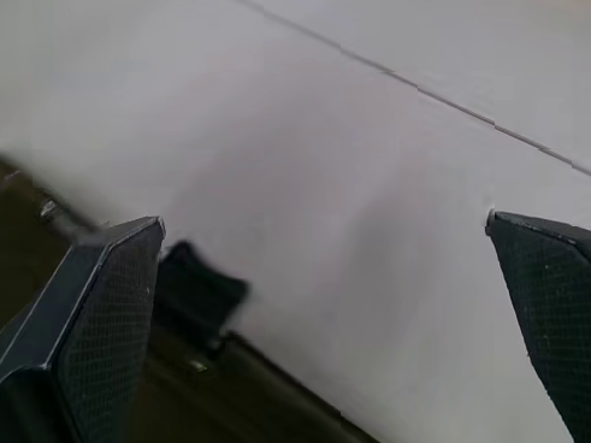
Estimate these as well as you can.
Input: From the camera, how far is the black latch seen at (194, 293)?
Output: 17.0 cm
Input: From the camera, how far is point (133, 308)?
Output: 8.0 cm
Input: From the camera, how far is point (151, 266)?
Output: 9.3 cm
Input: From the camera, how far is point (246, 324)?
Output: 16.7 cm
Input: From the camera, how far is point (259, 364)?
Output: 16.0 cm
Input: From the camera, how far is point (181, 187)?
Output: 19.1 cm
